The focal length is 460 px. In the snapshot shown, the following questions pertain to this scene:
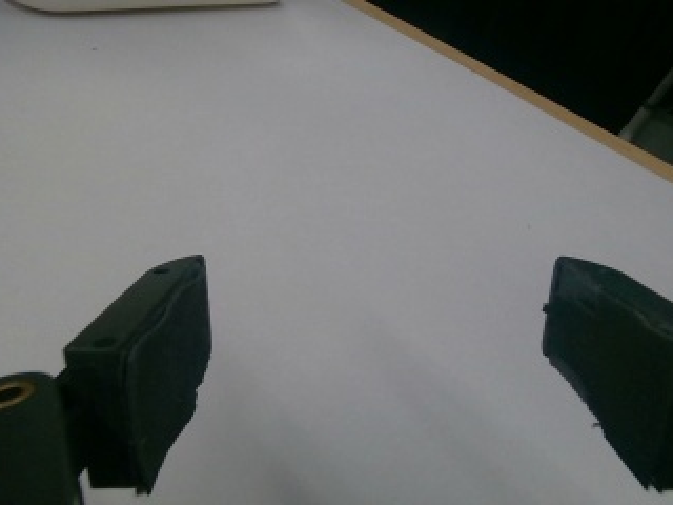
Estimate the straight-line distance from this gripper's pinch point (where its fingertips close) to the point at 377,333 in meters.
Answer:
0.078

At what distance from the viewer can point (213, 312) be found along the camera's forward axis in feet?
0.572

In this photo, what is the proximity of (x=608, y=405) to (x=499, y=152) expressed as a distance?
0.902ft

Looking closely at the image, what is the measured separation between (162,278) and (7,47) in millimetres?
283

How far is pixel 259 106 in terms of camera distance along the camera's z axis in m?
0.294

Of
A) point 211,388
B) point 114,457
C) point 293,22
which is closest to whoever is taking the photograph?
point 114,457

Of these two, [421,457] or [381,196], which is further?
[381,196]

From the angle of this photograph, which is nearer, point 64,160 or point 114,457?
point 114,457

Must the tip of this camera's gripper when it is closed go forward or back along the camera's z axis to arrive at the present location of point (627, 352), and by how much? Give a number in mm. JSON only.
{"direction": "back", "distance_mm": 39}

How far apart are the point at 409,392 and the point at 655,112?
5.303 ft

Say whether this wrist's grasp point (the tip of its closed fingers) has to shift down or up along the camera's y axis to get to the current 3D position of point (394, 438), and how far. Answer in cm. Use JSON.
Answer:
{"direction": "down", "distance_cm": 5.7}

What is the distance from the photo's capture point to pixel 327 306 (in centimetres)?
19.0

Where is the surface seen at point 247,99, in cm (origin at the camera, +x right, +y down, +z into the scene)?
(-5.8, -9.9, 29.6)

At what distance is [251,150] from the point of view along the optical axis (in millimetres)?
256

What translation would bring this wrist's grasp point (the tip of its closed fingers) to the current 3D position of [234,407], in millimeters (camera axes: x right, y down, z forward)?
(-43, 44, 37)

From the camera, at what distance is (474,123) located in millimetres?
351

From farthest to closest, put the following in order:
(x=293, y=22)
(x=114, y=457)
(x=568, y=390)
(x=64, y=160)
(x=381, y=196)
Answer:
(x=293, y=22) > (x=381, y=196) > (x=64, y=160) > (x=568, y=390) > (x=114, y=457)

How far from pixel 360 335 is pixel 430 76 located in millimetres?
294

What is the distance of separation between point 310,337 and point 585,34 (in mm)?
1721

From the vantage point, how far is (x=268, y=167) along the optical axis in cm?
24.8

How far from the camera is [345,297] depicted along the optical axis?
0.195 m

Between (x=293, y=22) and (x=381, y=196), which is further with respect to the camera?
(x=293, y=22)

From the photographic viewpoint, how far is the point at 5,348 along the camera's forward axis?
146 millimetres

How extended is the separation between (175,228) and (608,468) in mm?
195

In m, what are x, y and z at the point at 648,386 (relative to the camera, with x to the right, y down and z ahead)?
(0.048, 0.021, 0.069)

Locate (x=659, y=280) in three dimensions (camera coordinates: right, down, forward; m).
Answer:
(0.184, 0.016, 0.258)

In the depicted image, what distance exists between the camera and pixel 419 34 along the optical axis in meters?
0.542
